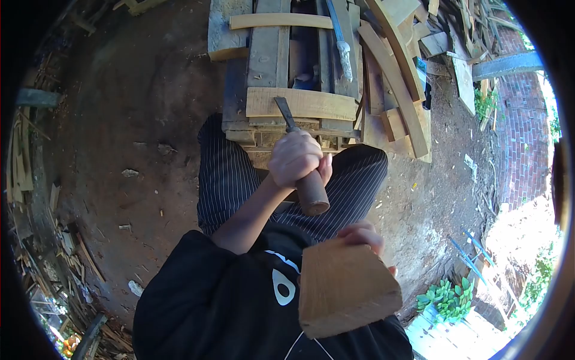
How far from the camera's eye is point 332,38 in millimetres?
350

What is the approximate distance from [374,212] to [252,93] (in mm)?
1182

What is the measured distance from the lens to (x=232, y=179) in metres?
0.45

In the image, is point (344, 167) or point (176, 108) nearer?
point (344, 167)

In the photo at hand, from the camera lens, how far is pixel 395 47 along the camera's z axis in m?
0.35

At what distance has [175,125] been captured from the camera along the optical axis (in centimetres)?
93.0

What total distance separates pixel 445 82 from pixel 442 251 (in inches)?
77.19

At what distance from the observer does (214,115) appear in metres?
0.51

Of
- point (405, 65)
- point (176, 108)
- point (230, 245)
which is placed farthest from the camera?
point (176, 108)

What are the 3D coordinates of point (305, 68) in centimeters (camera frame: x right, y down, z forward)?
(5.0, -29.8, 40.4)

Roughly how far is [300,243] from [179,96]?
1108 mm

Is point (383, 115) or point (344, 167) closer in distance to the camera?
point (383, 115)

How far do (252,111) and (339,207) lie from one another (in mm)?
322

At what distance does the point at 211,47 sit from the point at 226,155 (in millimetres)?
291

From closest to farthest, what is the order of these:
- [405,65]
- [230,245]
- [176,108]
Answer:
[230,245] < [405,65] < [176,108]

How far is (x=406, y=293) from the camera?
156.9cm

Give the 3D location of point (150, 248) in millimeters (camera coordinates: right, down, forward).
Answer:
(-988, 471, 1017)

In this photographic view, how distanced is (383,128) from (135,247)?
1670mm

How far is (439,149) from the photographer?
4.040ft

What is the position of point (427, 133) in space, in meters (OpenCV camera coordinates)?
(0.484, -0.171, 0.472)

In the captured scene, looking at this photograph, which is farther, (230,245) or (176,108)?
(176,108)

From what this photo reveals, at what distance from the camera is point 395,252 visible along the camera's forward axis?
52.66 inches

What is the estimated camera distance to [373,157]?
0.50m
